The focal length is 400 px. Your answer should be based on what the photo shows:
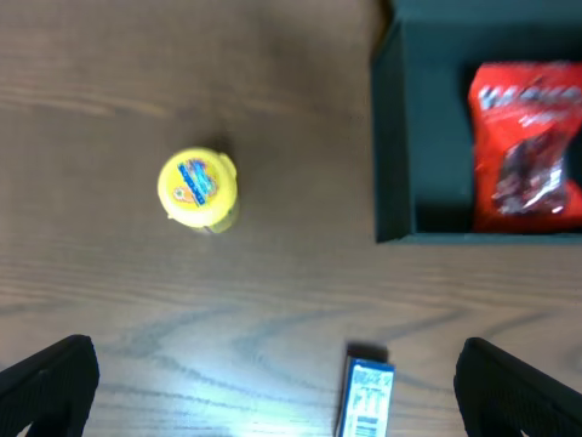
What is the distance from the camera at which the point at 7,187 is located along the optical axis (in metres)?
0.353

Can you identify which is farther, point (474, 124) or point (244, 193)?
point (474, 124)

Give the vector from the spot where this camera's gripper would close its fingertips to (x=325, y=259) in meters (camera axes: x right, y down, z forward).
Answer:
(0.037, 0.004, 0.275)

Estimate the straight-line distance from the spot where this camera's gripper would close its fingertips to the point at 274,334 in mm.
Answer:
271

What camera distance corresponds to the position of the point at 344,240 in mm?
374

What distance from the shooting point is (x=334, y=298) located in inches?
14.40

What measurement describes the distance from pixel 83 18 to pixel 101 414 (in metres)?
0.378

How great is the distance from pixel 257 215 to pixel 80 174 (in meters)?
0.172

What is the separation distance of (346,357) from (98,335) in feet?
0.732

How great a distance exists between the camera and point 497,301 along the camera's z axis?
14.90 inches

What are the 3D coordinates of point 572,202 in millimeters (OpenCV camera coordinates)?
(246, -14, 353)

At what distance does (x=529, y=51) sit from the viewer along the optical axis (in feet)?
1.210

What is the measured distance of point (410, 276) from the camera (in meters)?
0.375

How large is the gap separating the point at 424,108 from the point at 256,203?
0.630ft

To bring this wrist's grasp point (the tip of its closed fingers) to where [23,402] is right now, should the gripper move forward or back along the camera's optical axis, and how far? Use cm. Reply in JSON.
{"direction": "back", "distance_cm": 2.6}

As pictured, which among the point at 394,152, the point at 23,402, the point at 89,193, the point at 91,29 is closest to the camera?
the point at 23,402

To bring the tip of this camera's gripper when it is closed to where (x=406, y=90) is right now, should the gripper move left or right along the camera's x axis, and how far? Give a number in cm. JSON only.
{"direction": "right", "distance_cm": 9.6}

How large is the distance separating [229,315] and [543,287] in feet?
0.982

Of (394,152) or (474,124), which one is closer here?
(394,152)

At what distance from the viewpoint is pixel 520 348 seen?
37.4 centimetres

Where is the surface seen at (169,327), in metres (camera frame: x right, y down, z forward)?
(-0.110, 0.098, 0.349)

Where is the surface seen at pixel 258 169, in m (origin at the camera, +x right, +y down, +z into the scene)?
(-0.031, -0.047, 0.377)

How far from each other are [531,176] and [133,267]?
361 millimetres

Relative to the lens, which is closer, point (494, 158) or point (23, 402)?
point (23, 402)

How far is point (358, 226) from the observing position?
377 millimetres

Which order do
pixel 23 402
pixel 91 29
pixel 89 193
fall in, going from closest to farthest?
pixel 23 402
pixel 89 193
pixel 91 29

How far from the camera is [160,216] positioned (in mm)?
362
